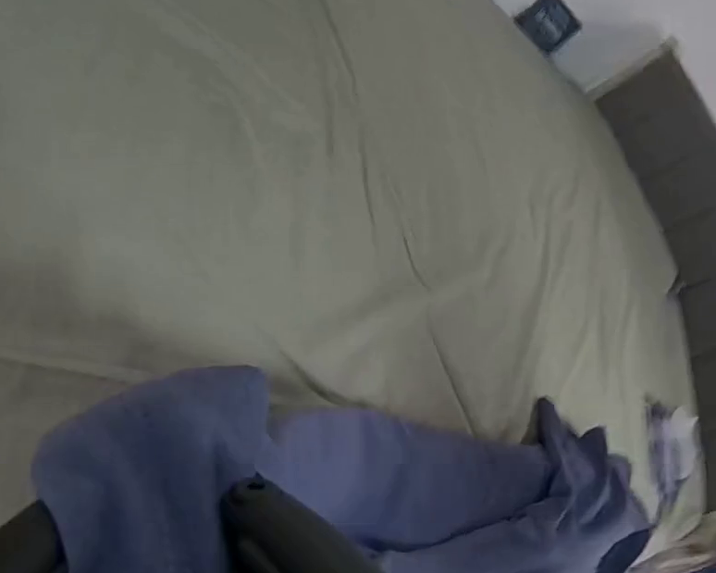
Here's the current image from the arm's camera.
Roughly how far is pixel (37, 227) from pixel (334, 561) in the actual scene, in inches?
8.0 inches

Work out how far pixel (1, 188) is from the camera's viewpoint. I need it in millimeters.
196 millimeters

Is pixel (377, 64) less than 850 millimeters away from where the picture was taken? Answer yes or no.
Yes

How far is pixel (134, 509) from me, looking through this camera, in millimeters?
78 millimeters

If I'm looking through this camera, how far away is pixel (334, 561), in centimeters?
7.4 centimeters

